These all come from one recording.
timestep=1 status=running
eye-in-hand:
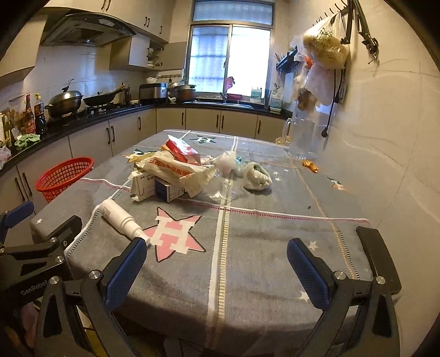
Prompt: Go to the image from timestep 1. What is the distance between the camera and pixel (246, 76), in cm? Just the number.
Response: 182.1

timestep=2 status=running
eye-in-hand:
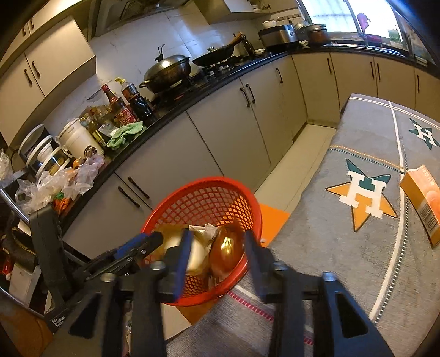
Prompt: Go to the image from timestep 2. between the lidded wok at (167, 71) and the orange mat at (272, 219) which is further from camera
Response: lidded wok

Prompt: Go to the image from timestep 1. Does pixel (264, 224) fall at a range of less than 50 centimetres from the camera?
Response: yep

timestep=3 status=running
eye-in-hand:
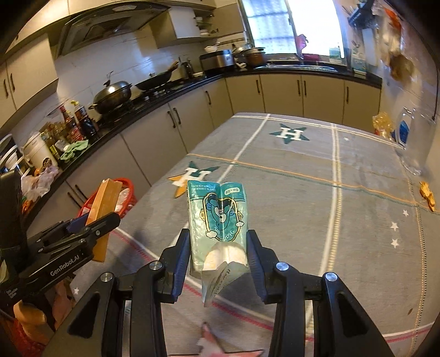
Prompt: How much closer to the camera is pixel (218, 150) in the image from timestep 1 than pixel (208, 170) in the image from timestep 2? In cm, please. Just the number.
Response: 30.1

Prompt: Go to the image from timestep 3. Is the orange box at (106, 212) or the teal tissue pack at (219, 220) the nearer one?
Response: teal tissue pack

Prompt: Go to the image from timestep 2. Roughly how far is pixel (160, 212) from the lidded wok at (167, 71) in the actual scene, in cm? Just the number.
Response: 81.1

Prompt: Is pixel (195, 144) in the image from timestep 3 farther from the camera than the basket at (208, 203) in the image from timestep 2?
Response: yep

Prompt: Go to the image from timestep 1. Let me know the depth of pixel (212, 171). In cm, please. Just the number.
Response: 28.0

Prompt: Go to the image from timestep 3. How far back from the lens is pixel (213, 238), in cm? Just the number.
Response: 11.1

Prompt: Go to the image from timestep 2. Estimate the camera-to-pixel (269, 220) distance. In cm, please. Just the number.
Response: 38.7

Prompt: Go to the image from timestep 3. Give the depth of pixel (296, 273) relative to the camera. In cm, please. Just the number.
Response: 6.4

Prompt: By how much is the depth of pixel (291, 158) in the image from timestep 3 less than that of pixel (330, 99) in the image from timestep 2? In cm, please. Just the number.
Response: 74.0

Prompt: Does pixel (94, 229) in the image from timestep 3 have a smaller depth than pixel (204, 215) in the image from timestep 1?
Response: yep

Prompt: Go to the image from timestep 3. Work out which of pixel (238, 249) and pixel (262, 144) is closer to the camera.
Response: pixel (238, 249)

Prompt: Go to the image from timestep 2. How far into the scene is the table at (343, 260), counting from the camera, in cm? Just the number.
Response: 11.7

